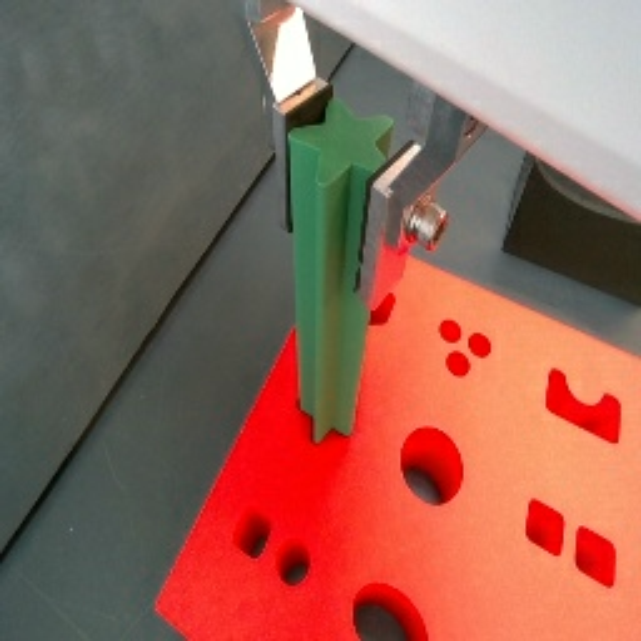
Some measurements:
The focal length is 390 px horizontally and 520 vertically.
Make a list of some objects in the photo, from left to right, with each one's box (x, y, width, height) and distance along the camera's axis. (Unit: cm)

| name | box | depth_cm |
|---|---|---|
| red board with holes | [158, 260, 483, 381] | 22.0 |
| black box | [503, 158, 138, 147] | 33.2 |

